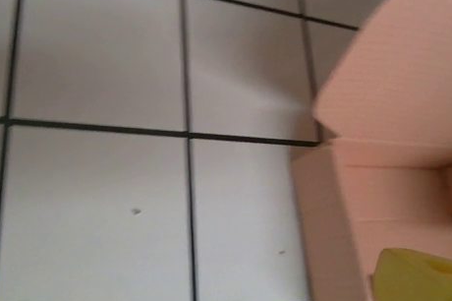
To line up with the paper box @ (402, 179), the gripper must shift right.
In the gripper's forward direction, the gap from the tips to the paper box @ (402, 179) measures 0.172 meters.
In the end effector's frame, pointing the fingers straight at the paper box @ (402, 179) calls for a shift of 0.165 meters to the right and 0.092 meters down.
